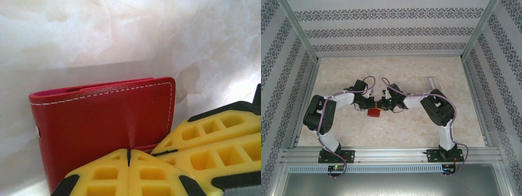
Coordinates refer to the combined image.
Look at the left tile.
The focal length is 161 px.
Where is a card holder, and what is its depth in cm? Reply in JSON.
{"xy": [102, 118], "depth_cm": 7.9}
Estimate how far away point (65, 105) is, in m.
0.068
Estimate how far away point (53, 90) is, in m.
0.076
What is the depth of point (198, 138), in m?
0.089
